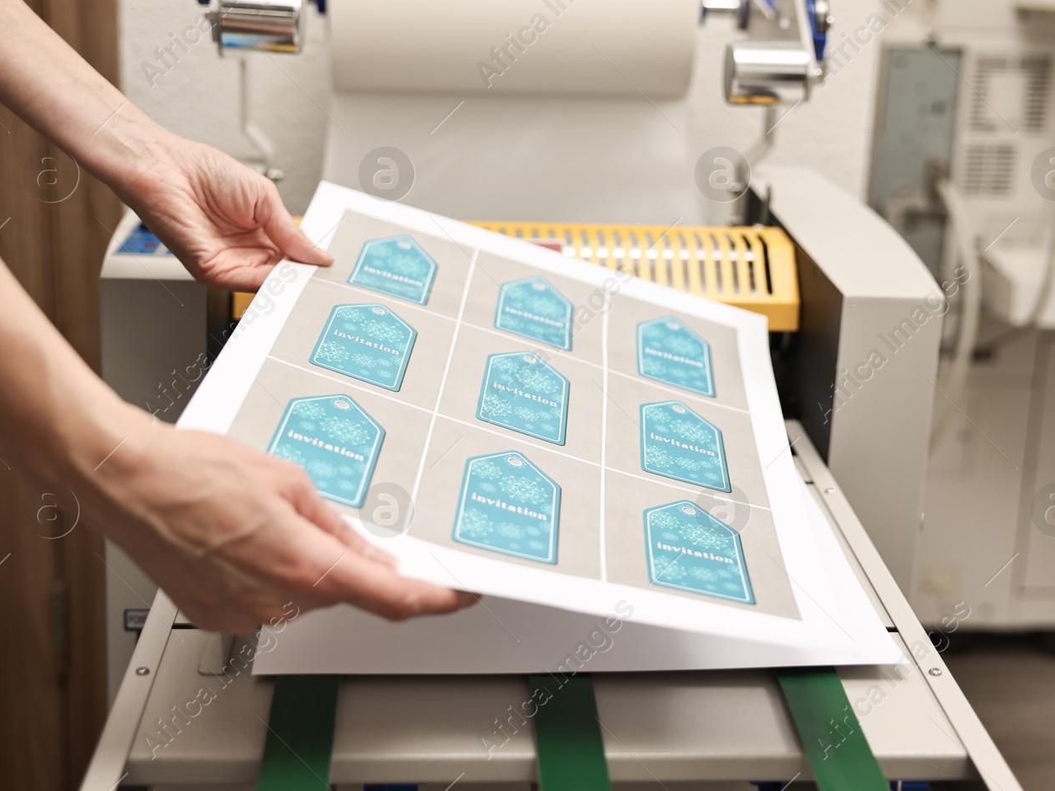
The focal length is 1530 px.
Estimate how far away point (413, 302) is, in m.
0.90
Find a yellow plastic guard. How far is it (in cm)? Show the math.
Location: (673, 262)
Opposite edges: (237, 294), (794, 270)
Span in pixels = √((794 - 237)² + (294 - 270)²) = 558 px
Physical span ≈ 39.0 cm
Depth = focal length · physical span / span in pixels = 1530 · 39.0 / 558 = 106.9 cm
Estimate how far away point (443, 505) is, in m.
0.74
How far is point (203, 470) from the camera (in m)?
0.67
